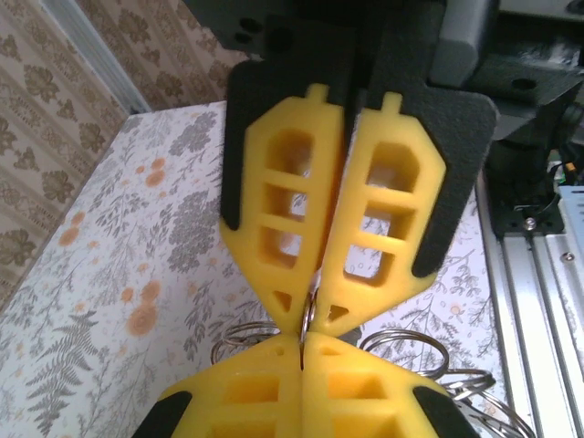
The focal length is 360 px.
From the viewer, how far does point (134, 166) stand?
0.70 meters

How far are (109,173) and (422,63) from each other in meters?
0.76

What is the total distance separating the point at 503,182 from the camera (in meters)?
0.44

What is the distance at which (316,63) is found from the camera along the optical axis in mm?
76

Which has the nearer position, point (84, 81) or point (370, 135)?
point (370, 135)

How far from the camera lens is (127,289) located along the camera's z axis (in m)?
0.52

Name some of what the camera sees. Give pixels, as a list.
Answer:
- thin keyring (310,315)

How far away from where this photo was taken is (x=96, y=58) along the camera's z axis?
774mm

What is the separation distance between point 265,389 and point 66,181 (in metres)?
0.80

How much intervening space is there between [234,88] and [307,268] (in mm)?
45

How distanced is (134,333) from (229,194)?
462 millimetres

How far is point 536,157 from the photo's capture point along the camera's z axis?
0.40 meters

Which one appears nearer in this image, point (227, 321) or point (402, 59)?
point (402, 59)

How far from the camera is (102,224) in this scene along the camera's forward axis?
2.048ft

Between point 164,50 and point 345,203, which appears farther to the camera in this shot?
point 164,50

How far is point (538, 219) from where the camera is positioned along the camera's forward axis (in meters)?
0.41

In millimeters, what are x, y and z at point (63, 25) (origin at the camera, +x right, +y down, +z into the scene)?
(-469, -394, 712)

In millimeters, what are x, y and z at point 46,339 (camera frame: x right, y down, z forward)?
(-356, 173, 505)
